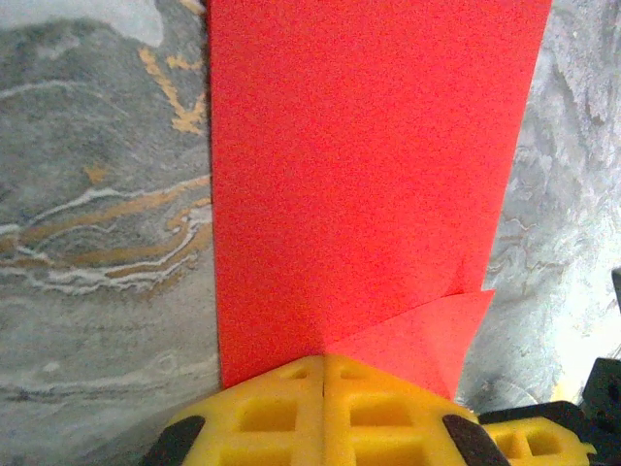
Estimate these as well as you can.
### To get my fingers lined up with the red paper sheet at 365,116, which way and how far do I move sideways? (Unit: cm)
0.9 cm to the right

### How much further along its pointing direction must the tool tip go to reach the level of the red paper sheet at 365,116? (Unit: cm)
1.4 cm

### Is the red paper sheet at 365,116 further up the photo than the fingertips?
yes

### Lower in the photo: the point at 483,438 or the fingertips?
the point at 483,438

